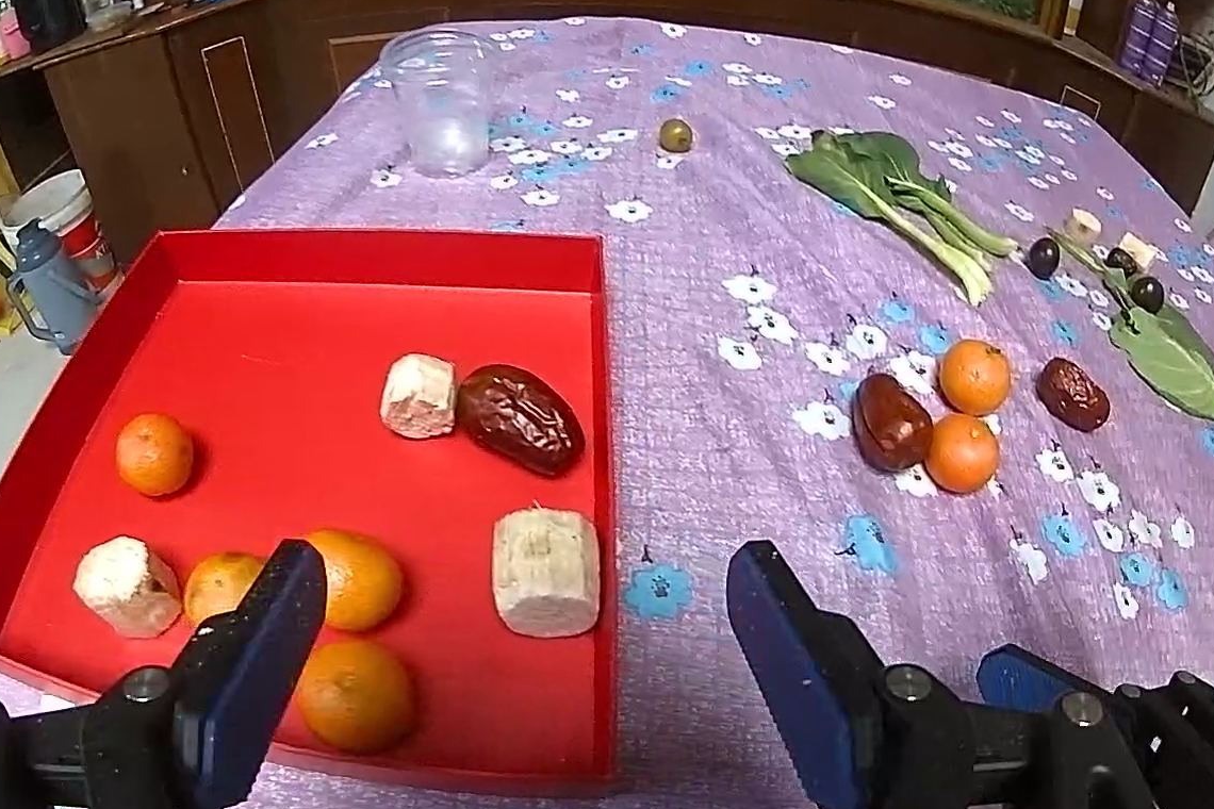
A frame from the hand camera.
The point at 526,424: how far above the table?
It's 2.5 centimeters up.

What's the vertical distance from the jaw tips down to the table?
I'd estimate 9.0 centimeters.

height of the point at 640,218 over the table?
It's 0.0 centimeters up.

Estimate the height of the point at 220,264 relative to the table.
It's 2.4 centimeters up.

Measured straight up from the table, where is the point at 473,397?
Its height is 2.8 centimeters.

